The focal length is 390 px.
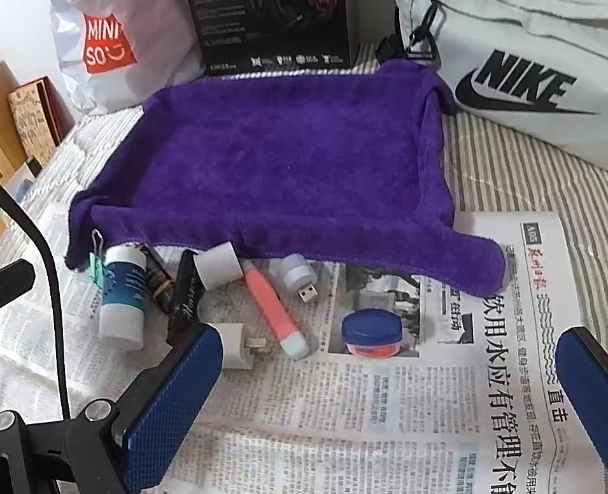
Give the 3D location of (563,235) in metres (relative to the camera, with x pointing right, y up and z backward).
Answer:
(0.197, 0.006, -0.254)

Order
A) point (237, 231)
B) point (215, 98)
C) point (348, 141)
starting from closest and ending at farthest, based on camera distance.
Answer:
point (237, 231), point (348, 141), point (215, 98)

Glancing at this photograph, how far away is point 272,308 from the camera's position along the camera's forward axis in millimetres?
271

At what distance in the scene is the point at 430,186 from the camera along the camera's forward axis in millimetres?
280

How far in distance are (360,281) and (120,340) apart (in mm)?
186

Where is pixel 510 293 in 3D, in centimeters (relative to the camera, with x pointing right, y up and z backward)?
(14.2, -3.5, -24.6)

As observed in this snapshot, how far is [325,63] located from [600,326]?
1.425 ft

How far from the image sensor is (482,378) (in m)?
0.221

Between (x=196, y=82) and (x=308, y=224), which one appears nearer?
(x=308, y=224)

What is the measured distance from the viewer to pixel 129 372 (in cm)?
27.1

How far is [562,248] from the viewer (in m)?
0.249

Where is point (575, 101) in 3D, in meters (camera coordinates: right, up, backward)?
(0.232, 0.127, -0.263)

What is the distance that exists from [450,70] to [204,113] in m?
0.286

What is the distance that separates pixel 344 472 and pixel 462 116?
355mm

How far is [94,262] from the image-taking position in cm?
32.3

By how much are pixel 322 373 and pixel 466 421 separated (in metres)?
0.097

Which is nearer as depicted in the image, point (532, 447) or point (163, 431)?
point (163, 431)

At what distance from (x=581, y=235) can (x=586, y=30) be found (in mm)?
186

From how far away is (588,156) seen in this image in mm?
296

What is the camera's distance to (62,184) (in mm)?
445

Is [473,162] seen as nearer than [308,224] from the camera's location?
No

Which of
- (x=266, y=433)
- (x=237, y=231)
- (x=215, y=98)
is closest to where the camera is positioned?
(x=266, y=433)

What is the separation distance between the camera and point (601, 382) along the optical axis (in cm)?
6.8
